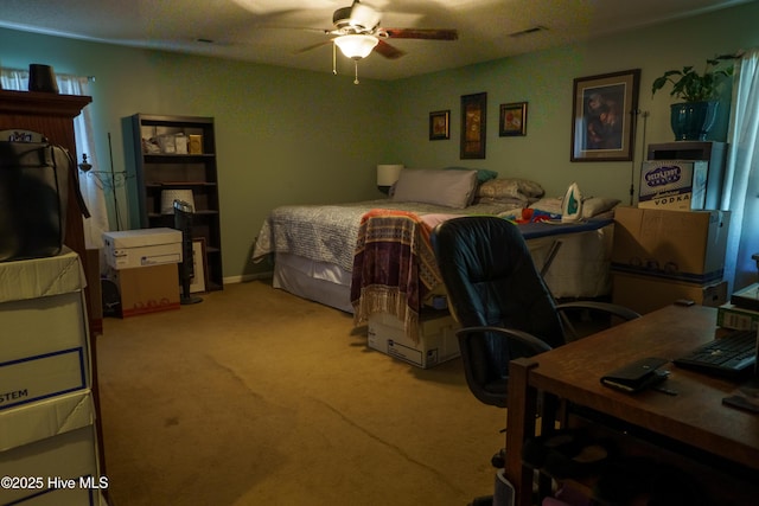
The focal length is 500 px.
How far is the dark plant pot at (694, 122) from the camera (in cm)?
339.5
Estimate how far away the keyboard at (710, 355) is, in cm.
110.1
